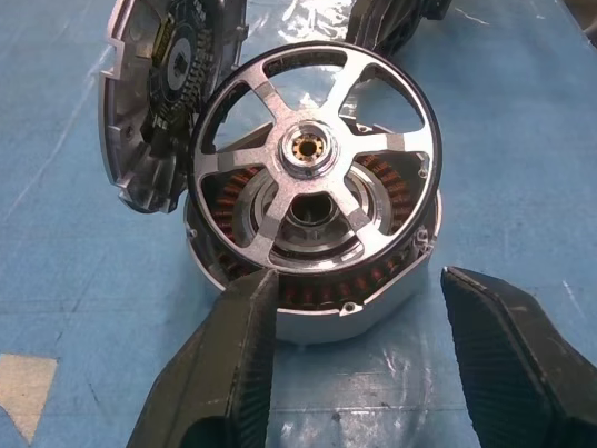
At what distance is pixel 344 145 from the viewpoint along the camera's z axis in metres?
0.13

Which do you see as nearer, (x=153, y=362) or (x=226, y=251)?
(x=226, y=251)

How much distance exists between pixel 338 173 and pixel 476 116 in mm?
129

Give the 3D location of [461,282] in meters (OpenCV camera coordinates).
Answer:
(0.034, 0.012, 0.088)

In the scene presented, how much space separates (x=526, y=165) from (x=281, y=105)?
0.13 meters

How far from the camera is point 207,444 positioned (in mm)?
61

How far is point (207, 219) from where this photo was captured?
0.441ft

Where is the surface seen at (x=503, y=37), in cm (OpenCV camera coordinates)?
(12.5, -11.4, 26.4)

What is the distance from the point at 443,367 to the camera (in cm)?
15.0

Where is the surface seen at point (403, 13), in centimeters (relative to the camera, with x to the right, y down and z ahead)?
(5.4, -10.8, 22.6)

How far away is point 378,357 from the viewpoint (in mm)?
154

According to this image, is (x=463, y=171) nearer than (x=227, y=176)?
No

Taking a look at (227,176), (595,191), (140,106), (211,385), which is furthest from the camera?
(595,191)

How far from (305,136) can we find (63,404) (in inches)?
4.96

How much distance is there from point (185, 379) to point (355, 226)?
7.5 cm

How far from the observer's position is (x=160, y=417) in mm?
61

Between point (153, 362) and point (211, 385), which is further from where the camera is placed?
point (153, 362)

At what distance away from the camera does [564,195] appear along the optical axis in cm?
19.1

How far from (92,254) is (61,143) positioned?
7.9 cm

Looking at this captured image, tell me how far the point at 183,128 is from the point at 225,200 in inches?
1.05

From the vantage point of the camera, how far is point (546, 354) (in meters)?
0.07

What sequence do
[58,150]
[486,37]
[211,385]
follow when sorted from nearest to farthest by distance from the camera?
[211,385] < [58,150] < [486,37]

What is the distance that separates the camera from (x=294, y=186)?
0.434ft
